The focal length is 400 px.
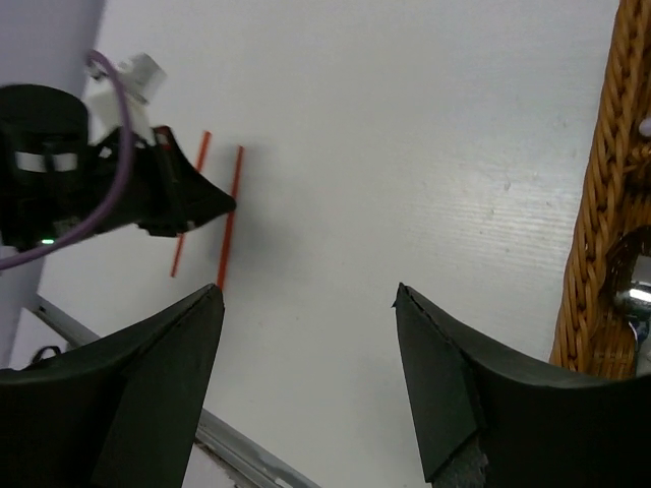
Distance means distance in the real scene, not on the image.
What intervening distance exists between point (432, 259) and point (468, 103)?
13.0cm

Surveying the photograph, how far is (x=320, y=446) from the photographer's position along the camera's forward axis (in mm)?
353

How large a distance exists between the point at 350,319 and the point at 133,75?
27.3 cm

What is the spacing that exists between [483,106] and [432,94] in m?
0.046

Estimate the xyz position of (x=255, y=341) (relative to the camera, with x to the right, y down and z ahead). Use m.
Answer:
(-0.072, 0.094, 0.411)

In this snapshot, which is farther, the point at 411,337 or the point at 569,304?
the point at 569,304

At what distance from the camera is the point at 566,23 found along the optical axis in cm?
28.7

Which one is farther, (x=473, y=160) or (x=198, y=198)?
(x=198, y=198)

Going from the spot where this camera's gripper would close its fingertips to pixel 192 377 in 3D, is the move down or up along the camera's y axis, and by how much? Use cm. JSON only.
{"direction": "down", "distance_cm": 2.1}

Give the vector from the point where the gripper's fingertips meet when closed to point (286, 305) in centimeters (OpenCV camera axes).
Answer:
(-3.3, 3.8, 24.6)

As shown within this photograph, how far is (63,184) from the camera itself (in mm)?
266

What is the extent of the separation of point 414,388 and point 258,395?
1.024 ft

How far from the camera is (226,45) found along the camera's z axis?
500 mm

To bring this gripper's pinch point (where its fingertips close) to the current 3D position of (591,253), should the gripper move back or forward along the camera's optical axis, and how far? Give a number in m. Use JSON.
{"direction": "forward", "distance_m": 0.063}

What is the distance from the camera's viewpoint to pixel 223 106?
1.600ft

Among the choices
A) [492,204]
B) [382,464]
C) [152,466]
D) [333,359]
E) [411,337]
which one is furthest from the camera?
[333,359]

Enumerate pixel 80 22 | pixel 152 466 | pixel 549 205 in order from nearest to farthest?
pixel 152 466 → pixel 549 205 → pixel 80 22

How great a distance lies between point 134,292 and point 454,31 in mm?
491

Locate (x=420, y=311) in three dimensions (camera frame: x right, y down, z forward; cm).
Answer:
(2.7, 1.8, 11.6)

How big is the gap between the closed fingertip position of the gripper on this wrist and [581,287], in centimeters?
15.7

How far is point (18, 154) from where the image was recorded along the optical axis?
243 mm

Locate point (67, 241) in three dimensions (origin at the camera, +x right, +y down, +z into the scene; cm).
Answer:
(-19.2, -0.6, 29.3)

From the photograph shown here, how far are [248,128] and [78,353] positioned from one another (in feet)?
1.340

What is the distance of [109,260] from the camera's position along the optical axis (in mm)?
590

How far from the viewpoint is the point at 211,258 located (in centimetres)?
46.5

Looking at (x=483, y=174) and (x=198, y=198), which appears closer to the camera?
(x=483, y=174)

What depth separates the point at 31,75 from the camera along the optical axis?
2.215 feet
